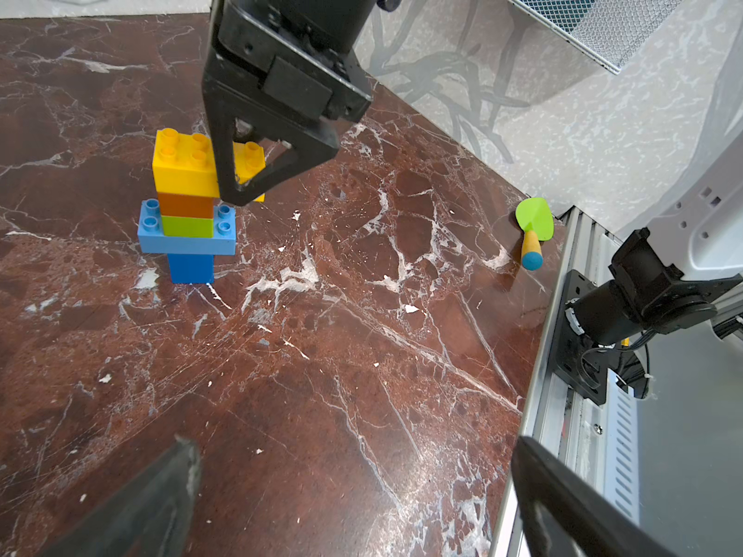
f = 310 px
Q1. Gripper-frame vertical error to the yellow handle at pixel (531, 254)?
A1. down: 7.6 cm

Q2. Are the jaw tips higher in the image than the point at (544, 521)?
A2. yes

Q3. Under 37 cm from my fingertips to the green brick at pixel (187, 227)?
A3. yes

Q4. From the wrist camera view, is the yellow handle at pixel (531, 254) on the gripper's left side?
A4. no

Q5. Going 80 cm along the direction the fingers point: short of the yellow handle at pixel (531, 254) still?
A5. no

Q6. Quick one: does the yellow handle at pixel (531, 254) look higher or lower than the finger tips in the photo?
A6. higher

